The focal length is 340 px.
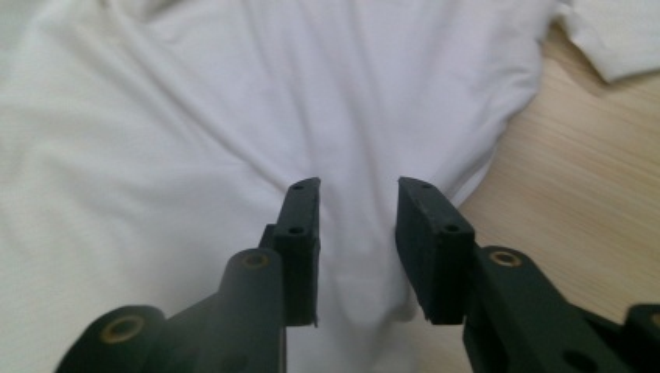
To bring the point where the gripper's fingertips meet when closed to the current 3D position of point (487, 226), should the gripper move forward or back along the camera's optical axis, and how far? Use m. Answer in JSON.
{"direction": "forward", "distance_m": 0.028}

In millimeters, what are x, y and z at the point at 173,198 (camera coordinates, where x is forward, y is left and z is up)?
(133, 61, -4)

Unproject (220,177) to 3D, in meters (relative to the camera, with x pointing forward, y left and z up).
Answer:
(0.138, 0.044, 0.004)

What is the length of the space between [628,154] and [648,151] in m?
0.010

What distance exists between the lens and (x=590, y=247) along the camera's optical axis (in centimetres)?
13.6

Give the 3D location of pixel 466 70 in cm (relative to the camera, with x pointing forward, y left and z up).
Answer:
(17.6, -7.2, 6.1)

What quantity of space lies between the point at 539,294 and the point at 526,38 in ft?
0.591

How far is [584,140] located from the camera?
16.0cm

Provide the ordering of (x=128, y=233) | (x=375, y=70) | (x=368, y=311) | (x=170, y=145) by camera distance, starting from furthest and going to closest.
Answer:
(x=375, y=70)
(x=170, y=145)
(x=128, y=233)
(x=368, y=311)

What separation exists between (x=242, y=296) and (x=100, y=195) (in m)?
0.108

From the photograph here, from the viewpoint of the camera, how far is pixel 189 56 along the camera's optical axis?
0.187 m

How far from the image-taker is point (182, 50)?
0.190 meters

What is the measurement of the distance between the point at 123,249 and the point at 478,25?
0.689ft

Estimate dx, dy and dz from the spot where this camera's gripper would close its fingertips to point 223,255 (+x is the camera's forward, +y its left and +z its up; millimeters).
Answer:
(6, 46, -16)

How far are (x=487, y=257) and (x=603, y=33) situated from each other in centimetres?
19.7

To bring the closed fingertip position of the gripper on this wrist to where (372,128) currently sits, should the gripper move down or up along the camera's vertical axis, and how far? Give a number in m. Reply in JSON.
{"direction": "up", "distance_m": 0.036}

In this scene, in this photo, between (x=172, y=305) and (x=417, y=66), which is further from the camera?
(x=417, y=66)

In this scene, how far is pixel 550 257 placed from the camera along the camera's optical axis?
5.27 inches

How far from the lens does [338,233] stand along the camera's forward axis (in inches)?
4.80

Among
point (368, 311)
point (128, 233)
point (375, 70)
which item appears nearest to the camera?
point (368, 311)

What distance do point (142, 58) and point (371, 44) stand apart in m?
0.125

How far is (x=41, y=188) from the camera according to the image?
0.141 metres

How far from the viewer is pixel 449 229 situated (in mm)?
77

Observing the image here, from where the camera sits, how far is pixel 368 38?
0.613 feet

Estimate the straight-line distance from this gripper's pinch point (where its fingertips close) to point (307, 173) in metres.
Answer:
0.036

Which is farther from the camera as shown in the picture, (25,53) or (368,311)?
(25,53)
